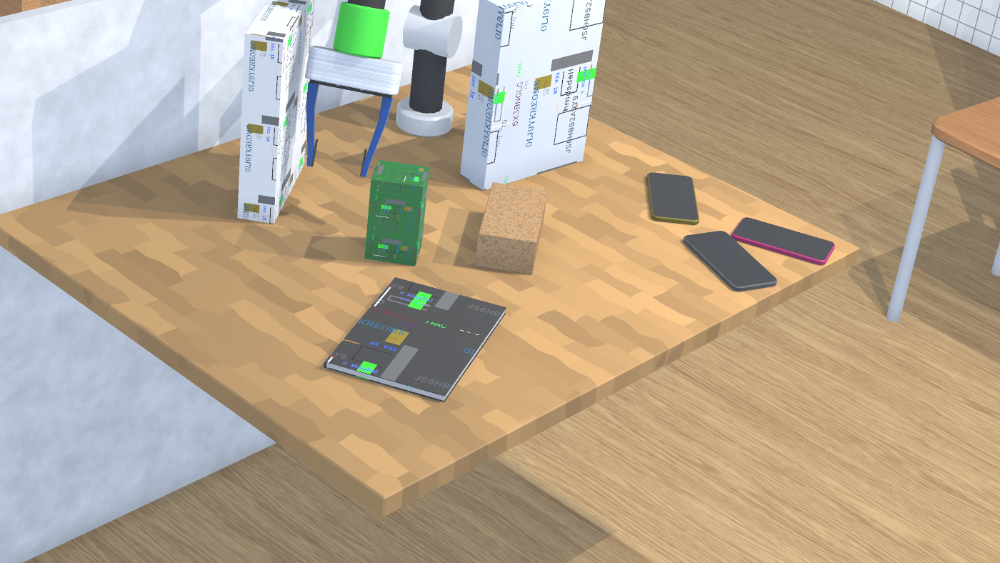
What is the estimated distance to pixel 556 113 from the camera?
2.732 metres

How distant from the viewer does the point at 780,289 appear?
2542 mm

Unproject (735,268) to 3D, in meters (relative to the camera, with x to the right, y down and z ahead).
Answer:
(0.337, -0.019, 2.562)

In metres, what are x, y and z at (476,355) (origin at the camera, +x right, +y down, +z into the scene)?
(-0.030, 0.095, 2.303)

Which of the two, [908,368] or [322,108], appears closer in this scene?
[322,108]

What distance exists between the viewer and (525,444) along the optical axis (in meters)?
3.263

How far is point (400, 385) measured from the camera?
7.271 ft

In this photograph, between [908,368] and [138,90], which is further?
[908,368]

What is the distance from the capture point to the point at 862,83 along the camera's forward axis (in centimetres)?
490.3

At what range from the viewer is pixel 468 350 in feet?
7.525

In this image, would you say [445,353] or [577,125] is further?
[577,125]

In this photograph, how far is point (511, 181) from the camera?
8.975 ft

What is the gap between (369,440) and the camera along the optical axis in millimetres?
2118

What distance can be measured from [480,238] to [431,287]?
0.112 m

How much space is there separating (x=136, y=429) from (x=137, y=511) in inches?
6.45

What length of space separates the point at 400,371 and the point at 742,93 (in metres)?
2.703

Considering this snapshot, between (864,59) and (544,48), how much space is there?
8.565ft
